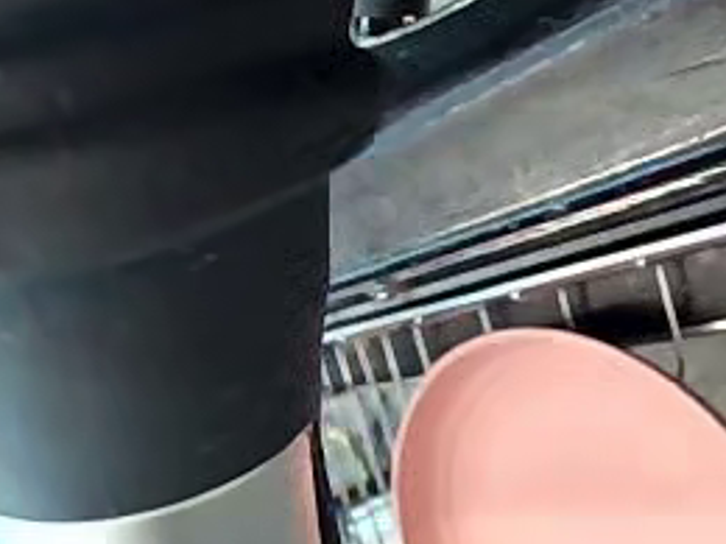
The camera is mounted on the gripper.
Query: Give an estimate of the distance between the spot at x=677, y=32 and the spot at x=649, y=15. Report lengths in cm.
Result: 0.7 cm
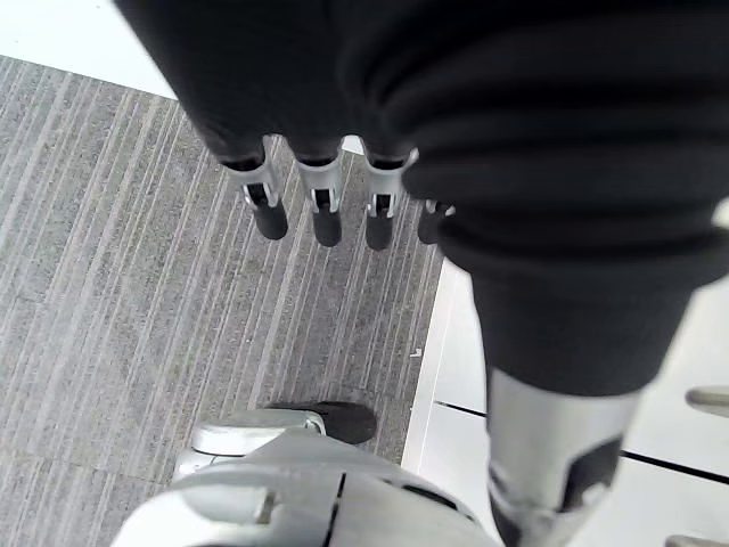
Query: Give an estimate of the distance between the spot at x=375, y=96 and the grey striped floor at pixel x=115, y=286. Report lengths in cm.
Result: 68.0 cm
